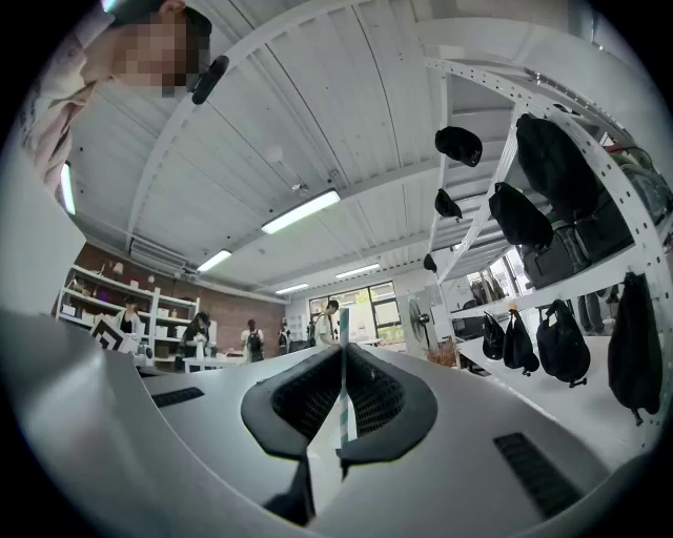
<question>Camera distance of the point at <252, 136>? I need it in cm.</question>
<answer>Estimated at 126 cm.</answer>
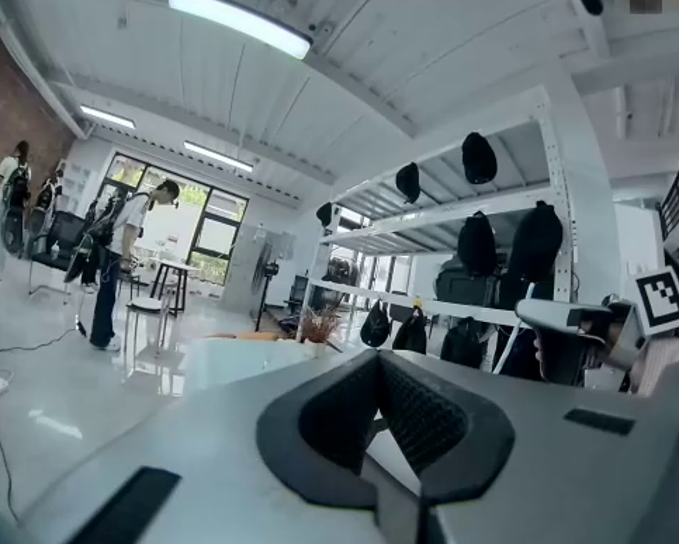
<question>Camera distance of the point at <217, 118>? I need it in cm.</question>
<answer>Estimated at 253 cm.</answer>
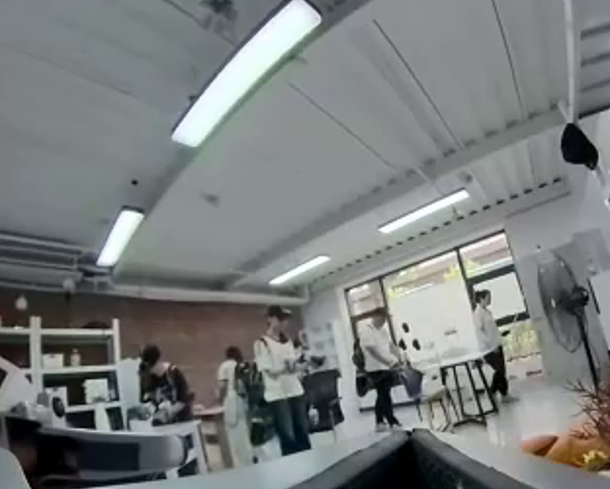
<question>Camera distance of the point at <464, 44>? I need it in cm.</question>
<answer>Estimated at 177 cm.</answer>
